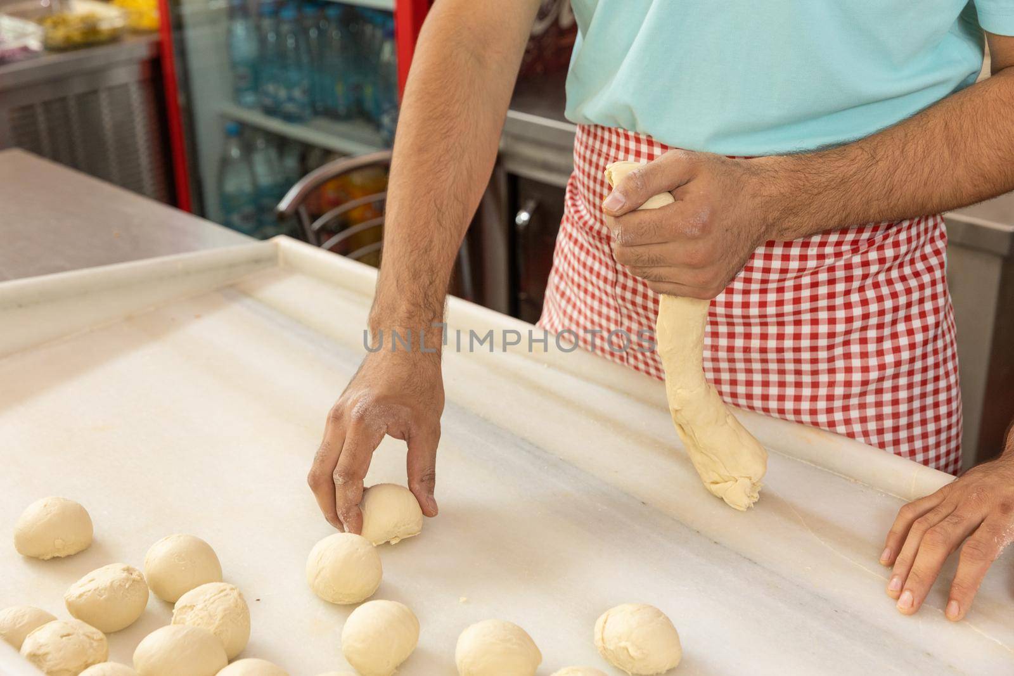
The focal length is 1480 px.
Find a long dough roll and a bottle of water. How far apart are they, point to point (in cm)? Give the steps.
Long dough roll: at (697, 396), depth ≈ 123.8 cm
Bottle of water: at (386, 87), depth ≈ 244.3 cm
Offset in the image plane ≈ 58.6 cm
Depth offset = 244.3 − 123.8 = 120.5 cm
Distance = √(offset in the image plane² + depth offset²) = √(58.6² + 120.5²) = 134.0 cm
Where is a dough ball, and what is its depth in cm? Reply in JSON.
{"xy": [109, 597], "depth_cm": 113.0}
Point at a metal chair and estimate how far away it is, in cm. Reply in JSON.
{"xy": [336, 213], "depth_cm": 190.8}
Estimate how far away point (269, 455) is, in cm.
130.1
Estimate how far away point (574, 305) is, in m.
1.483
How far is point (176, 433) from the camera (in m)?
1.328
